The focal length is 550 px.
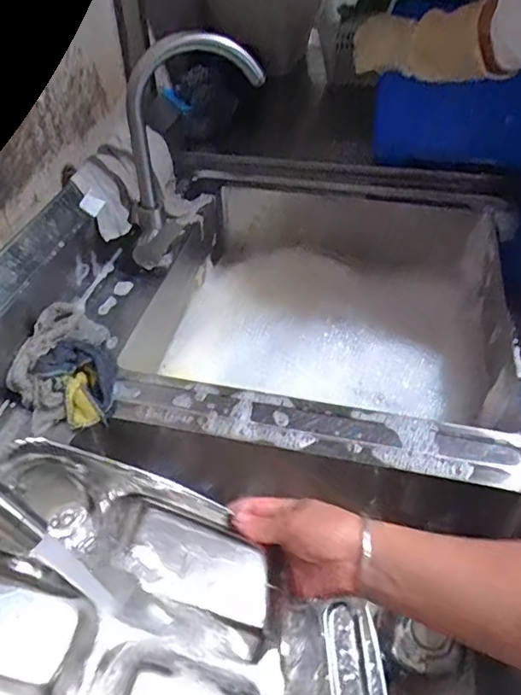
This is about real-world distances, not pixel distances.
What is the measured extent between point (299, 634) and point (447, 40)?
32.17 inches

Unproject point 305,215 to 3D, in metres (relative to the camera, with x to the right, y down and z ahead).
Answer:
(0.087, -0.256, 1.064)

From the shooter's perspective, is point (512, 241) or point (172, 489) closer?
point (172, 489)

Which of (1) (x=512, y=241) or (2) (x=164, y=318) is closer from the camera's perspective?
(1) (x=512, y=241)

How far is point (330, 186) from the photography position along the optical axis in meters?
1.02

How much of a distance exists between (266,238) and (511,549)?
2.720ft

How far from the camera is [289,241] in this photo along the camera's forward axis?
1.11 m

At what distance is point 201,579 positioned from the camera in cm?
39.5

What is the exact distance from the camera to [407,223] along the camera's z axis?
988 millimetres

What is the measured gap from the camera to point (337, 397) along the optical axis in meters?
0.89

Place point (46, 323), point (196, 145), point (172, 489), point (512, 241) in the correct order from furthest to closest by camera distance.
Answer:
point (196, 145), point (512, 241), point (46, 323), point (172, 489)

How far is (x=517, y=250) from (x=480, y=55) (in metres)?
0.30

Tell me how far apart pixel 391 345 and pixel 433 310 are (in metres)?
0.19

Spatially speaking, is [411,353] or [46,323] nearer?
[46,323]

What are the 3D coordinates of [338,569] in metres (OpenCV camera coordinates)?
(0.060, 0.171, 0.422)

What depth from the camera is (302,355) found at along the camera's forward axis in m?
0.91

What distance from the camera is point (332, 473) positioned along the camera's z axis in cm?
62.2

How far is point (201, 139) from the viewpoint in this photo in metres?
1.22

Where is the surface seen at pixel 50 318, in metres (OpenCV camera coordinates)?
(-0.254, -0.035, 0.666)

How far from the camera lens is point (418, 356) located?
0.90 m

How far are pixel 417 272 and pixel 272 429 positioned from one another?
54.8cm

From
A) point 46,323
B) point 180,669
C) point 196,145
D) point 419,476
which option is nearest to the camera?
point 180,669

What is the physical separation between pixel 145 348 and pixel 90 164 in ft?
1.06
